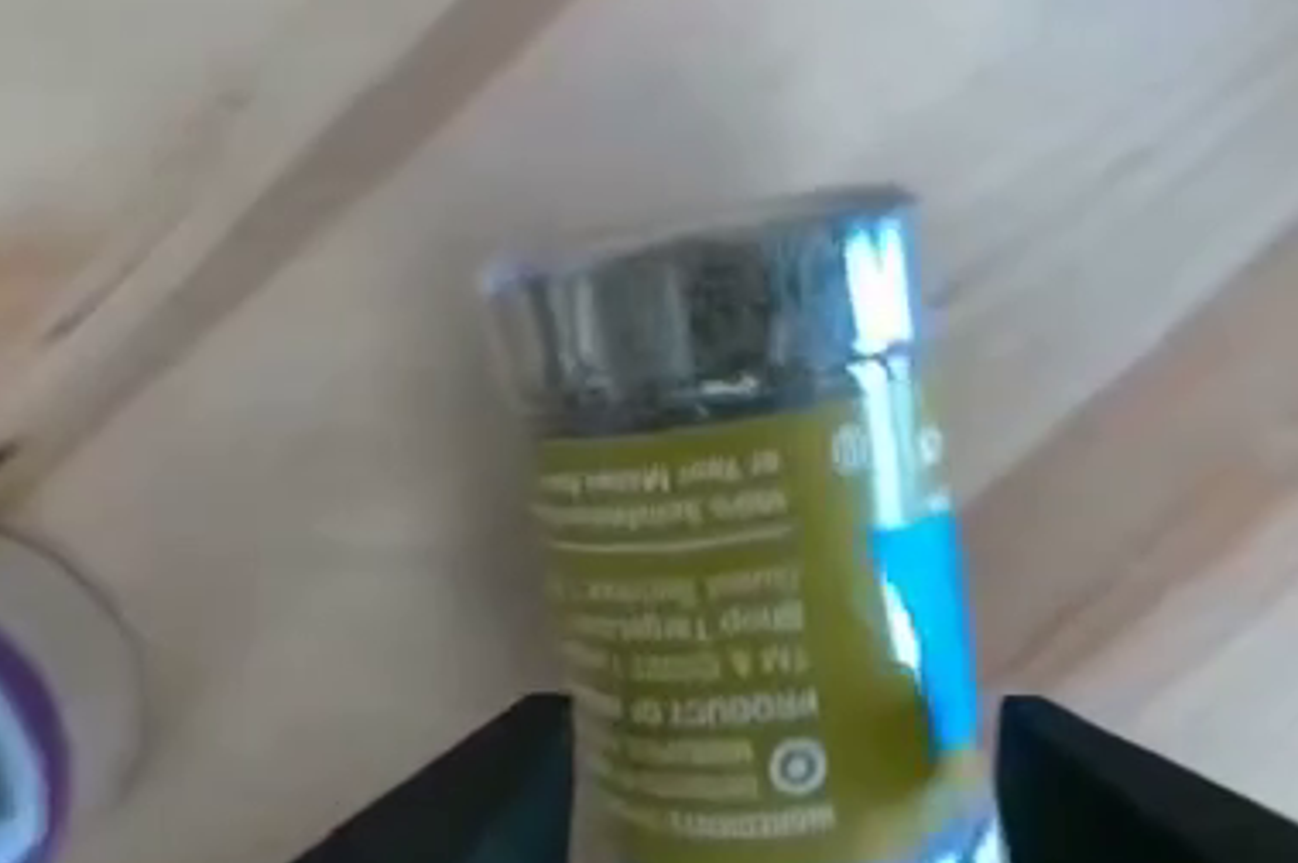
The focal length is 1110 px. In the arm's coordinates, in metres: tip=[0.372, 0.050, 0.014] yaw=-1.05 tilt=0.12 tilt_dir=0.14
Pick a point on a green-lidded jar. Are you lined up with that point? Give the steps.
Green-lidded jar: at (710, 340)
Where the gripper would land: (793, 739)
Error right in the image ≈ -0.009 m
Error up in the image ≈ 0.039 m
Image right, in the arm's axes = (cos(yaw), sin(yaw)) = (cos(-1.05), sin(-1.05)) = (0.498, -0.867)
Image up, in the arm's axes = (-sin(yaw), cos(yaw)) = (0.867, 0.498)
Move = error right × image right + error up × image up = -0.009 × (0.498, -0.867) + 0.039 × (0.867, 0.498) = (0.029, 0.027) m
New position = tip + move = (0.372, 0.050) + (0.029, 0.027) = (0.401, 0.077) m
Length of the move = √(0.029² + 0.027²) = 0.040 m
Lined up (within 0.02 m)? 0.040 ≥ 0.02, so no
